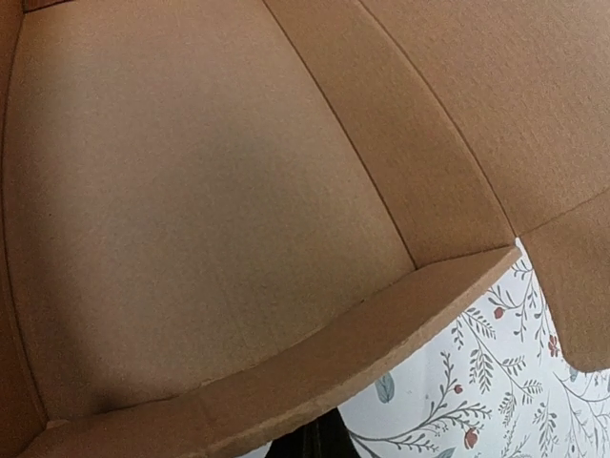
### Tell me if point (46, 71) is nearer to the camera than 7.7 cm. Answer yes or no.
no

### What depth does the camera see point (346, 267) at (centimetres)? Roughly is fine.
14 cm

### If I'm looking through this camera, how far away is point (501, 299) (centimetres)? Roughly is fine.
18 cm

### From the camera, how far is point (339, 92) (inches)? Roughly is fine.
6 in

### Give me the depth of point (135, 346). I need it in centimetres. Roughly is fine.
10 cm

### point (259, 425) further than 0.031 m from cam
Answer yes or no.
yes

